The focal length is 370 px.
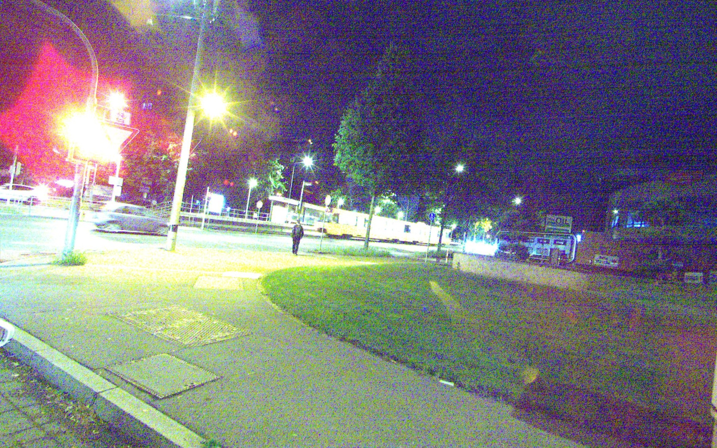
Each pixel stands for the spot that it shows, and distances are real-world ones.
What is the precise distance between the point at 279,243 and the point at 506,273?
2123 cm

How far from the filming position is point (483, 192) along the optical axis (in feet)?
120

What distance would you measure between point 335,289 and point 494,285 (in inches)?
118

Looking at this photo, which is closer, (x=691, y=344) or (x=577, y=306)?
(x=691, y=344)

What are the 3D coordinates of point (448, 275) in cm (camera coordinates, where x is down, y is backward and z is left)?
(82, -754, -180)

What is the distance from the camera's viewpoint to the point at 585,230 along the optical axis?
57170mm

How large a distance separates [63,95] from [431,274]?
52307 millimetres

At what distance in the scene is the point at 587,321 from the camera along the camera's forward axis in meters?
5.48

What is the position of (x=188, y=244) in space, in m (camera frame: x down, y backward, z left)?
(0.50, -17.77, 8.29)

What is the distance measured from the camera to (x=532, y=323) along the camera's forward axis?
211 inches

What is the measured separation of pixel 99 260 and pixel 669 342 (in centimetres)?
1178

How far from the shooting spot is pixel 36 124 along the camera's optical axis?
152ft

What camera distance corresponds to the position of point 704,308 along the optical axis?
7.16 m

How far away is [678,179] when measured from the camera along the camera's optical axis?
41.9 meters

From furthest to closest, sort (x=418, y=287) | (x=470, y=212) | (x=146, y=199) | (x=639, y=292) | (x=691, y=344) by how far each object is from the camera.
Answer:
(x=146, y=199) → (x=470, y=212) → (x=639, y=292) → (x=418, y=287) → (x=691, y=344)

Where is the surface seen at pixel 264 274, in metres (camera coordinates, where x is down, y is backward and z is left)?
(1.03, -9.84, 2.57)

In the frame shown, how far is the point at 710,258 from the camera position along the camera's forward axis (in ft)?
164

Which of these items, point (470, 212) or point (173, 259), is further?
point (470, 212)

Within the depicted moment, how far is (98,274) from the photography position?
742 cm

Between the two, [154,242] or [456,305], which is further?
[154,242]

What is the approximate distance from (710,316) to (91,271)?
11839 mm

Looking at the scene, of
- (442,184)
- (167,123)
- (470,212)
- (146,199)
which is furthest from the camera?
(146,199)

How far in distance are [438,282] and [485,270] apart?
60.8 inches
